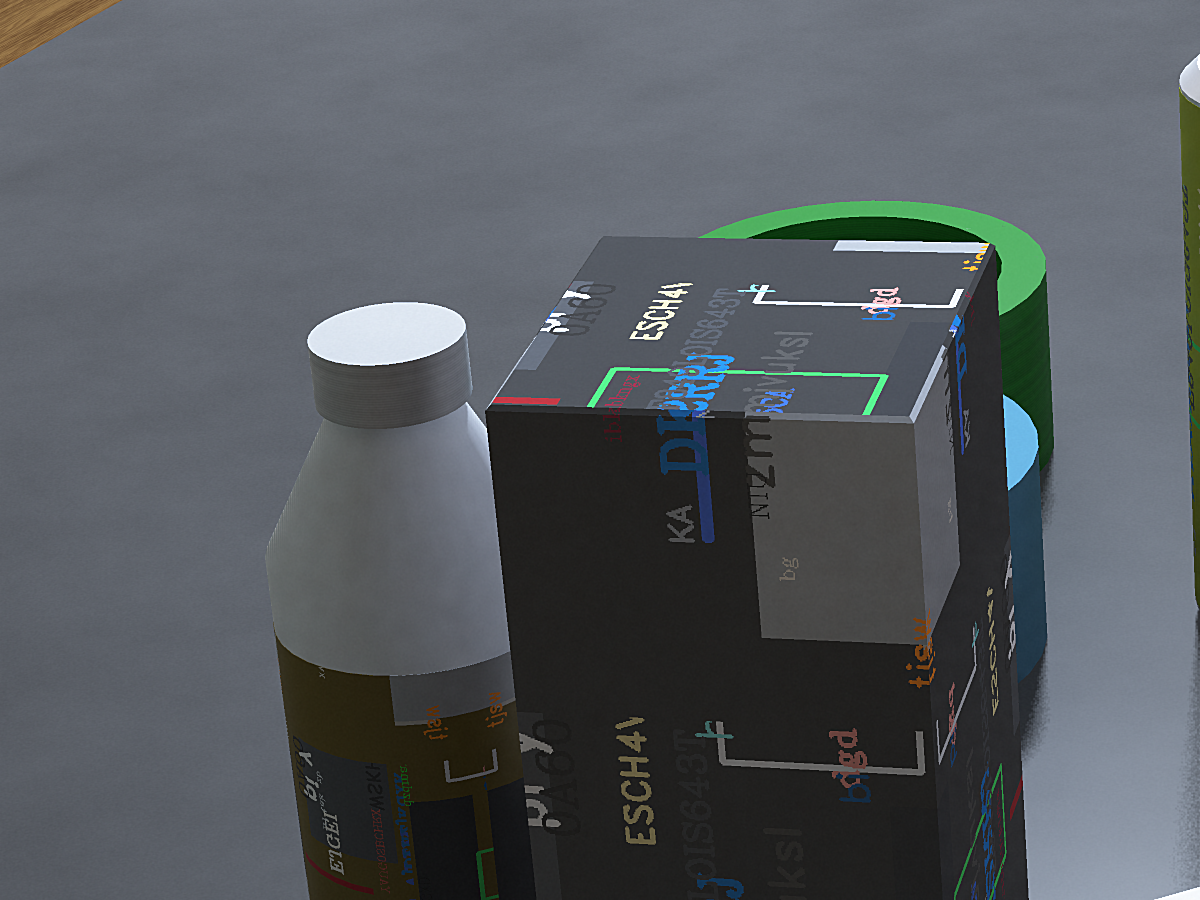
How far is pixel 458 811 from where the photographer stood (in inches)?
32.31

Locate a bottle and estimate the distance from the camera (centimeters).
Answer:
(398, 624), 80.4 centimeters

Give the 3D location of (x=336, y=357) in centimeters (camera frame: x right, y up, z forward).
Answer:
(-4.9, 1.7, 80.1)

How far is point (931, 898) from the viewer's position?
2.258 feet

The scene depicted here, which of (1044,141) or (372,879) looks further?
(1044,141)

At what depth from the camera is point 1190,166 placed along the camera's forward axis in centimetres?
93.4

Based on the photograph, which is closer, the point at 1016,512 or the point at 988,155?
the point at 1016,512

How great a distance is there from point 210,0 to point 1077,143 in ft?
1.12

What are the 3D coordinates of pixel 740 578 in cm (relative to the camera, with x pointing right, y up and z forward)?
(2.2, -2.0, 67.2)

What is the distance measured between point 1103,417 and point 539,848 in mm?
420

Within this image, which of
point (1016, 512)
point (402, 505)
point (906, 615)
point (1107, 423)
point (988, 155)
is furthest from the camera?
point (988, 155)

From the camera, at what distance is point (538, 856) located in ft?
2.31

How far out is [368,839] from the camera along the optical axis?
2.709 feet

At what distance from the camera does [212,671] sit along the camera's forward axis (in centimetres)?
100.6

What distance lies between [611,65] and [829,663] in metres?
0.71

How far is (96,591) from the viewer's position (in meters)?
1.05

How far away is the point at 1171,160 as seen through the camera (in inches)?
49.30

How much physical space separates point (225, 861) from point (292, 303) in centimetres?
31.5
